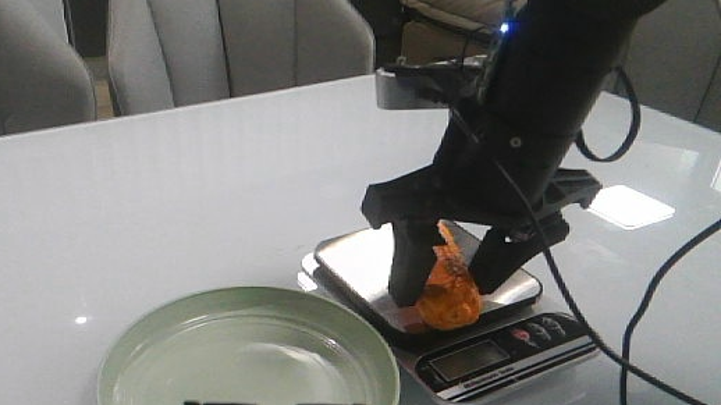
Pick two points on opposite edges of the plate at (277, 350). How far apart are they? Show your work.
Real span ≈ 19.7 cm
Edges: (104, 364), (397, 400)
Span in pixels = √((397 - 104)² + (400 - 364)²) = 295 px
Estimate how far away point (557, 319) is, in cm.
50.7
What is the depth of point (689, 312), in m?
0.558
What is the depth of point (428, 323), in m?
0.476
